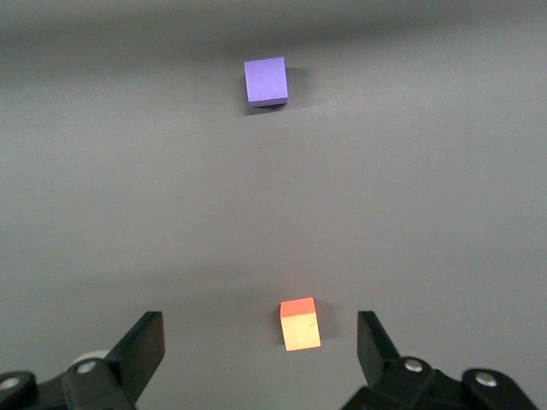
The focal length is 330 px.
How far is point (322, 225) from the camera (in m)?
0.597
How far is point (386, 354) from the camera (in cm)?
11.4
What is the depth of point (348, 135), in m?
0.571
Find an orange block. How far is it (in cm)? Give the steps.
Pixel: (300, 325)
Edges: (295, 300), (303, 349)
Apparent span = sqrt((303 - 295)^2 + (349 - 300)^2) = 50 px
Actual span ≈ 8.4 cm
Depth = focal length * actual span / apparent span = 330 * 8.4 / 50 = 55.4 cm
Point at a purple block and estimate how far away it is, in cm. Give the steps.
Pixel: (265, 81)
Edges: (245, 85), (286, 80)
Apparent span = sqrt((286 - 245)^2 + (85 - 80)^2) = 41 px
Actual span ≈ 6.4 cm
Depth = focal length * actual span / apparent span = 330 * 6.4 / 41 = 51.5 cm
